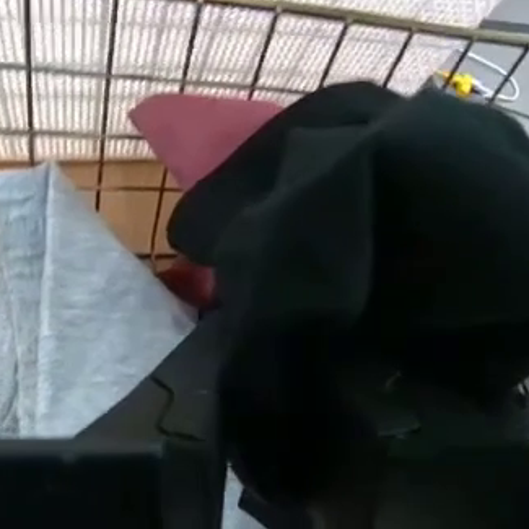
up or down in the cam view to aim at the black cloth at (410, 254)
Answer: Up
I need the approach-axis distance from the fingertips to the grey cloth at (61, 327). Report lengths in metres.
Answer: About 0.06 m
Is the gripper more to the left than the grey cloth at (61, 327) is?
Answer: No
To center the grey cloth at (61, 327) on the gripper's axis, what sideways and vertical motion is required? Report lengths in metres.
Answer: Left: 0.06 m and down: 0.03 m
